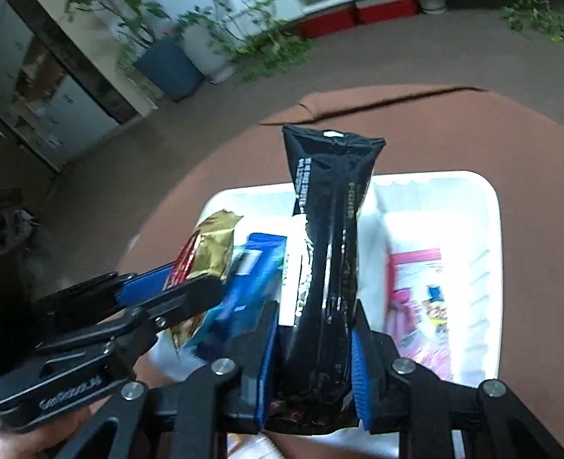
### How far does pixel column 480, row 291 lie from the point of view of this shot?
Roughly 15.2 cm.

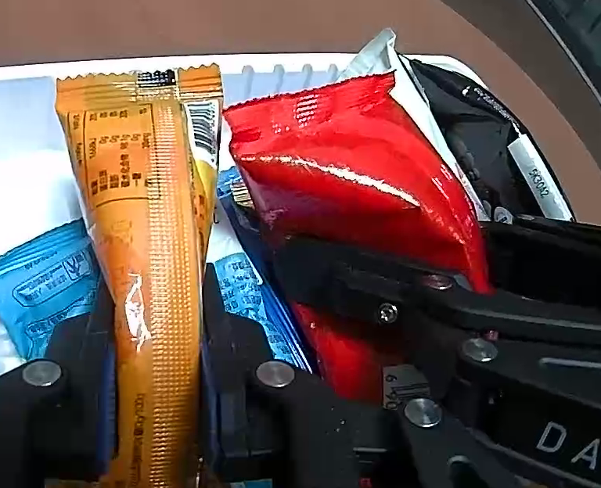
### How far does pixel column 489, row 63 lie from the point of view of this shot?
Roughly 36.8 cm.

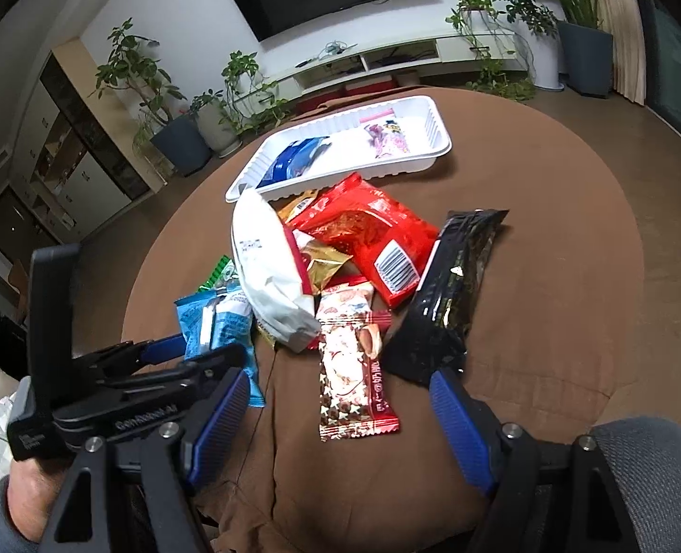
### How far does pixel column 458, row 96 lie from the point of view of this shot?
Roughly 37.3 cm.

